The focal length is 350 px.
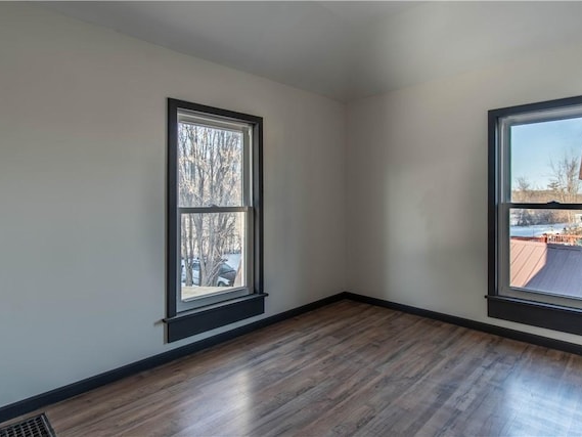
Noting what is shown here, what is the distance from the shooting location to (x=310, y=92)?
12.9 ft

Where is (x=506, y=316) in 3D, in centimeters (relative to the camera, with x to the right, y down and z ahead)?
(196, 89, 312)

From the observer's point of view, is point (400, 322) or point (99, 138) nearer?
point (99, 138)

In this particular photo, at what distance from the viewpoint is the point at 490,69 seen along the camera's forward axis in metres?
3.18

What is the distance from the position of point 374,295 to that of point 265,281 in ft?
4.74

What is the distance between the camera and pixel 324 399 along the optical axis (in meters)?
2.22

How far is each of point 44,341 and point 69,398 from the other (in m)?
0.41

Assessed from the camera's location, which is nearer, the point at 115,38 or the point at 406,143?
the point at 115,38

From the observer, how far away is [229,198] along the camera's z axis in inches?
129

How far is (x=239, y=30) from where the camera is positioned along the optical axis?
8.91ft

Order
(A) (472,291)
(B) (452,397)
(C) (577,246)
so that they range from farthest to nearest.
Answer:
(A) (472,291)
(C) (577,246)
(B) (452,397)

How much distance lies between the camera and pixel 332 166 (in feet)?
14.0

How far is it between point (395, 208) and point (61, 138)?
10.3ft

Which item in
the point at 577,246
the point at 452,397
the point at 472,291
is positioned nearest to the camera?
the point at 452,397

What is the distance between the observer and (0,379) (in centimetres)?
208

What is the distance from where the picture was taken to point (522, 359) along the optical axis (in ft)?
8.87

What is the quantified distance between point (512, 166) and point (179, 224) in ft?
9.90

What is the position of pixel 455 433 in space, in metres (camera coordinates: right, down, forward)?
(0.89, 1.16, 1.87)

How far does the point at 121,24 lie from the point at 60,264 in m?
1.65

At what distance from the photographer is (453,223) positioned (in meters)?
3.46

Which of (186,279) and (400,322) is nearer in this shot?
(186,279)

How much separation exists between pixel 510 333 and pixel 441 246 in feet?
3.22

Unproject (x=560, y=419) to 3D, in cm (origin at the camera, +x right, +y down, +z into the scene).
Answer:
(155, 115, 197)
